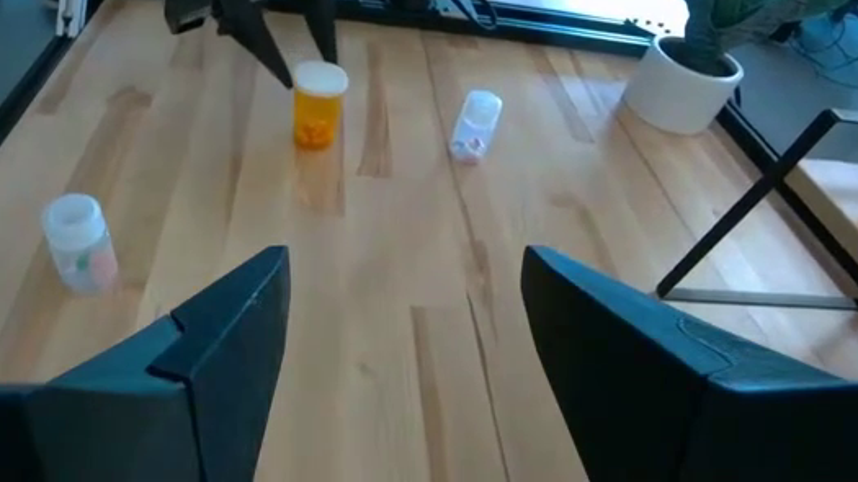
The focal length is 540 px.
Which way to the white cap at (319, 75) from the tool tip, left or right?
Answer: left
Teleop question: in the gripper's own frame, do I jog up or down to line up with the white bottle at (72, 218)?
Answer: down
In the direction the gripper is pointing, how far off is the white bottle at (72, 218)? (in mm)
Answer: 184 millimeters
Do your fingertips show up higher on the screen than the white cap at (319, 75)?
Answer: no
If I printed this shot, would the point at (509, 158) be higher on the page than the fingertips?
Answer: yes
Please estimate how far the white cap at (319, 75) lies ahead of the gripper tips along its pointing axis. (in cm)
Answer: 34.6 centimeters
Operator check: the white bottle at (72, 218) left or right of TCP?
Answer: left
